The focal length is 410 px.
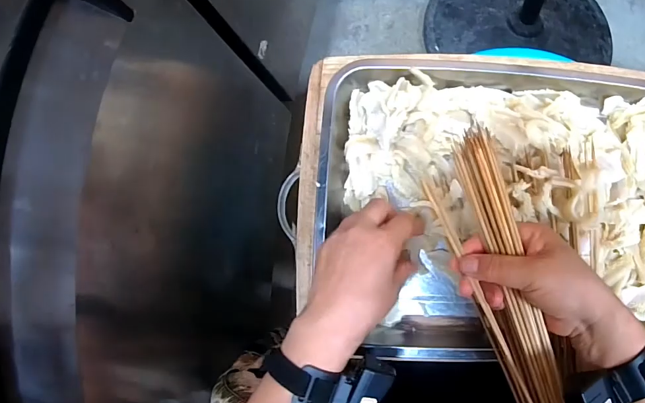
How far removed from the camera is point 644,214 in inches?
12.95

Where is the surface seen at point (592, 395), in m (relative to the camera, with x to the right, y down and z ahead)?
(0.172, 0.134, 0.205)

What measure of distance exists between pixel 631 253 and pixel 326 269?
0.992 feet

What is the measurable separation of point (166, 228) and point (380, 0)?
697 mm

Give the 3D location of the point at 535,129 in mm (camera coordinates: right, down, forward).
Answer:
(203, -72, 351)

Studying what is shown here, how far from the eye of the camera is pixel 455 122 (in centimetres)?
39.0

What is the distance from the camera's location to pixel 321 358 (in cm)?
28.3

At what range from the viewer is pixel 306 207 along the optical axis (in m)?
0.44

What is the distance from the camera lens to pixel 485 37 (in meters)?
0.72

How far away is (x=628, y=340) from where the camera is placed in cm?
21.6

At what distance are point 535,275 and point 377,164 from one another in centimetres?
20.0

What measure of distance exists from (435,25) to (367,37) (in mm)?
148

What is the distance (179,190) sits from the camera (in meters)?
0.43

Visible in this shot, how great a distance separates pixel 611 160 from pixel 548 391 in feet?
0.80

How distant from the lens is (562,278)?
240 millimetres

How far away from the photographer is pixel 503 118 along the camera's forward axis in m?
0.37

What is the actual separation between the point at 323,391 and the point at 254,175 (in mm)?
321

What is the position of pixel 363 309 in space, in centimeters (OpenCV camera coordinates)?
(2.9, 8.0, 29.7)
